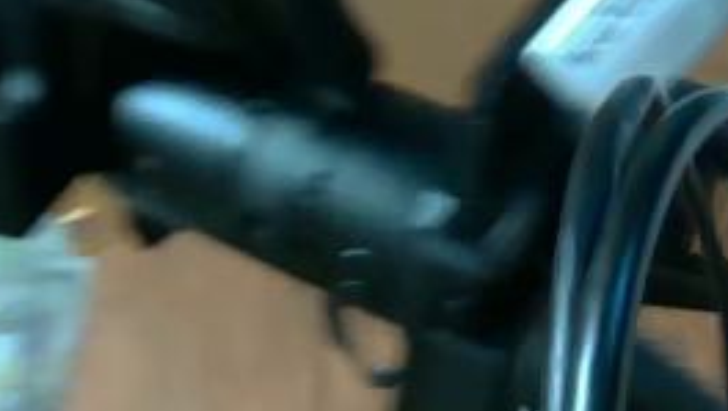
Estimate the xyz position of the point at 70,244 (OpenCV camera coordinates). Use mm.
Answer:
(-296, 39, 1003)

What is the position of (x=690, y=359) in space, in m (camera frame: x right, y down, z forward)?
(0.212, 0.101, 0.557)

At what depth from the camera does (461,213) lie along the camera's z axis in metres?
0.194

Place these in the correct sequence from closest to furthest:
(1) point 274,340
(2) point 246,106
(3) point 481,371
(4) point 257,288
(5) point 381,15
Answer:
1. (3) point 481,371
2. (2) point 246,106
3. (1) point 274,340
4. (4) point 257,288
5. (5) point 381,15

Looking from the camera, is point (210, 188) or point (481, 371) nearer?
point (481, 371)

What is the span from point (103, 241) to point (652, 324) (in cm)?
62.0

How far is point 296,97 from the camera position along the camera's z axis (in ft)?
0.711

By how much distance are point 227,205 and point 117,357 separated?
0.627m

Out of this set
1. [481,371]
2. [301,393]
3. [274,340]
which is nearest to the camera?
[481,371]

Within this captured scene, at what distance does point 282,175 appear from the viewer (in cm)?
21.1

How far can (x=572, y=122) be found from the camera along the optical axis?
7.11 inches

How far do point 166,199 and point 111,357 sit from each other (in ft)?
2.031

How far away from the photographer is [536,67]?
173 millimetres

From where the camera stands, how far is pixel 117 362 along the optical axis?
80.1 centimetres

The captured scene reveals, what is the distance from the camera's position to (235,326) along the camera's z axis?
78.1cm

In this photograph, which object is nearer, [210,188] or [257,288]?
[210,188]

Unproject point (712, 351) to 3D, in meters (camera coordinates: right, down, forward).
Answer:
(0.226, 0.096, 0.554)

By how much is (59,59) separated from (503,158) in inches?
4.19

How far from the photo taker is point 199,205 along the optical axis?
0.736 ft

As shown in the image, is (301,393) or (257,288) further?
(257,288)

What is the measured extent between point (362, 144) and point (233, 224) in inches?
1.49

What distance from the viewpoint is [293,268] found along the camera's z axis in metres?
0.218

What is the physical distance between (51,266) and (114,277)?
0.374 feet
